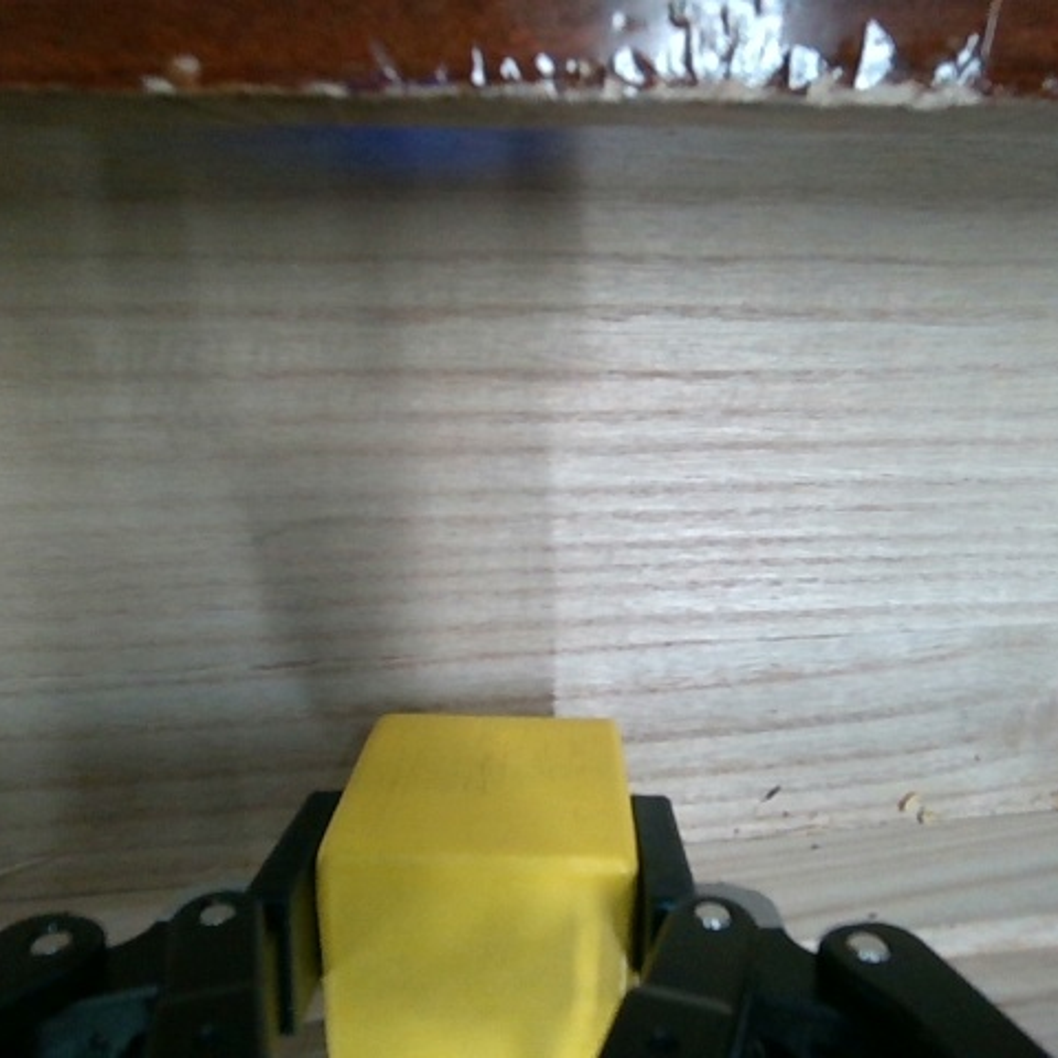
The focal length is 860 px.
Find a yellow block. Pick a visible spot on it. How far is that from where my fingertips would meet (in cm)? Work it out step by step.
Where the fingertips would meet: at (493, 842), depth ≈ 16.4 cm
Yellow block: at (479, 854), depth ≈ 13.0 cm
Ahead = object depth − fingertip depth = 13.0 − 16.4 = -3.4 cm
Right of the fingertips ≈ 0.0 cm
Down from the fingertips ≈ -1.1 cm
Straight-line distance = √(ahead² + right² + down²) = √((-3.4)² + 0.0² + (-1.1)²) = 3.6 cm
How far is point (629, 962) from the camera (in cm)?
13.2
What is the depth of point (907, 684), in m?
0.217
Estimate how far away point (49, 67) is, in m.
0.092
